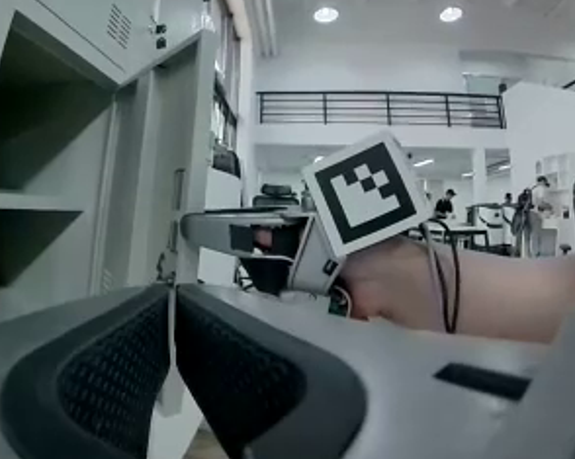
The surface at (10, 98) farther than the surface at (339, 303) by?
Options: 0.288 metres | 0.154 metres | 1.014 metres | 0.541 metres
0.154 metres
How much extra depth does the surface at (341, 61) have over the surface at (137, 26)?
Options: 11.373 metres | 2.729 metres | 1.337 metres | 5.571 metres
5.571 metres
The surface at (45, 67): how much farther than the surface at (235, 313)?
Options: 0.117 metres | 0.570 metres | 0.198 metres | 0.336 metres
0.198 metres
